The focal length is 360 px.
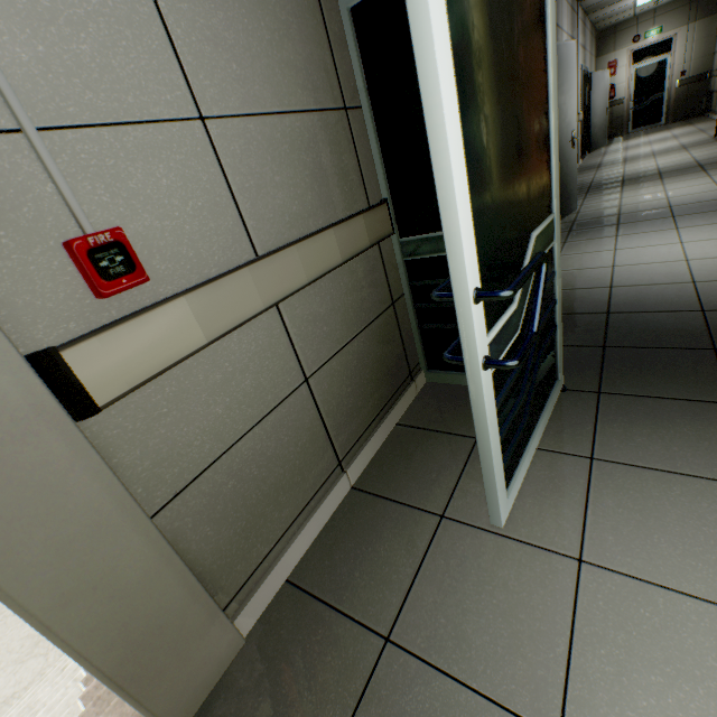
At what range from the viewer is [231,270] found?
116 centimetres

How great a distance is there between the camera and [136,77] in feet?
3.15

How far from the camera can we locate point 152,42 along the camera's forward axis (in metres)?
0.99

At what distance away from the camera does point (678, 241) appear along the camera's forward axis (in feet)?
11.1

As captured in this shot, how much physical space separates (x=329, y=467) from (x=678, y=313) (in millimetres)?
2470

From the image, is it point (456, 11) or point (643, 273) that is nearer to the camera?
point (456, 11)

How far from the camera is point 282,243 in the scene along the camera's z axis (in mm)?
1397

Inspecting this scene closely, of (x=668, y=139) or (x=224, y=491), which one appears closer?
(x=224, y=491)

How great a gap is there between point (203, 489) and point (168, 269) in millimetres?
701

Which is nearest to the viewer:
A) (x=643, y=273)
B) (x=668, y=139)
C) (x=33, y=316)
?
(x=33, y=316)

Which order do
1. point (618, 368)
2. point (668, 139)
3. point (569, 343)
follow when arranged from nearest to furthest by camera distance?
point (618, 368) → point (569, 343) → point (668, 139)

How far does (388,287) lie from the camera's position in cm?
204

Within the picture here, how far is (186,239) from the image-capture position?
109cm

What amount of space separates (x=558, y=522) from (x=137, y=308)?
162 centimetres

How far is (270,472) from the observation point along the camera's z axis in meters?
1.40

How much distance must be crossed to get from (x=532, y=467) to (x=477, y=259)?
1067mm

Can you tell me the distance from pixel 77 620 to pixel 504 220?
1.62 meters

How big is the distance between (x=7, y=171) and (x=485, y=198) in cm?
115

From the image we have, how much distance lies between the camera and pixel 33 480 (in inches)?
31.5

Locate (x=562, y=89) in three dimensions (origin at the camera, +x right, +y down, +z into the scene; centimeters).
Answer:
(253, -334, 444)

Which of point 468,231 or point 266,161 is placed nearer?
point 468,231

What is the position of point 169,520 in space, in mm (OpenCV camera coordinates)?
(-573, 491, 1088)

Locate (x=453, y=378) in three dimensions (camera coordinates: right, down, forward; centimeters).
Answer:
(61, 13, 232)
